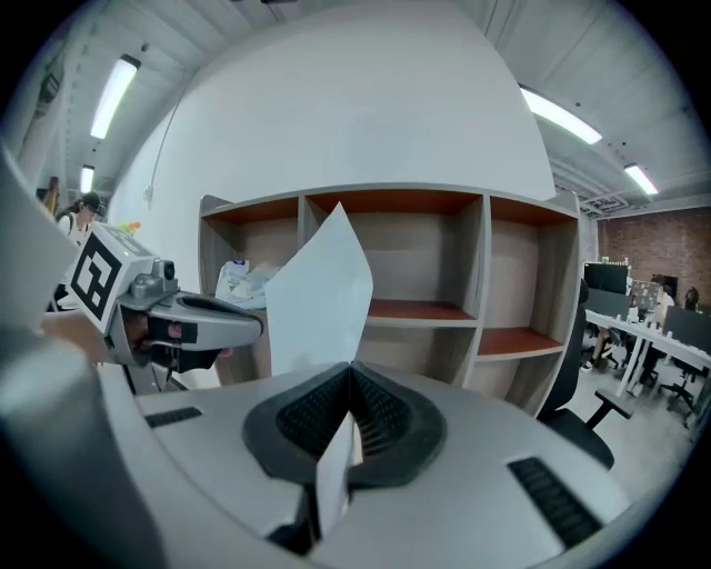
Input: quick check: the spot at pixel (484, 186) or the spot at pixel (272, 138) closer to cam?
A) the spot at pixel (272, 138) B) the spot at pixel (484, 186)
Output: B) the spot at pixel (484, 186)
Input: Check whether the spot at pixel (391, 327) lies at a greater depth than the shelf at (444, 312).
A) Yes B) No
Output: A) Yes
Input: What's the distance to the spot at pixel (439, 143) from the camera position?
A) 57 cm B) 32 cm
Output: B) 32 cm
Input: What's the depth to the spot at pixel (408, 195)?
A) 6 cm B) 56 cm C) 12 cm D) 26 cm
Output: D) 26 cm
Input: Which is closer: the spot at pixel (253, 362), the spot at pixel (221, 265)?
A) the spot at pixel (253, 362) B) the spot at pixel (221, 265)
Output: B) the spot at pixel (221, 265)
